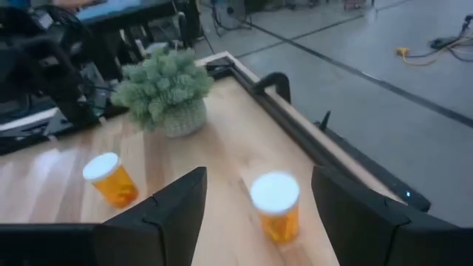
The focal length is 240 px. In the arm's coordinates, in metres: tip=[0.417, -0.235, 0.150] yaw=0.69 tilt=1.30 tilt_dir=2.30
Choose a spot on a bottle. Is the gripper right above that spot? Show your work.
Bottle: pixel (275, 205)
Where the gripper would land: below the picture
Gap right in the picture ≈ 0.006 m
Gap up in the picture ≈ 0.055 m
Picture right, in the arm's axes = (cos(yaw), sin(yaw)) = (cos(0.69), sin(0.69)) = (0.771, 0.637)
Picture up, in the arm's axes = (-sin(yaw), cos(yaw)) = (-0.637, 0.771)
Move = gap right · picture right + gap up · picture up = 0.006 · (0.771, 0.637) + 0.055 · (-0.637, 0.771) = (-0.030, 0.046) m
Goal = tip + move = (0.417, -0.235) + (-0.030, 0.046) = (0.387, -0.189) m
Distance to move = √((-0.030)² + 0.046²) = 0.055 m
Lined up (within 0.02 m)? 0.055 ≥ 0.02, so no
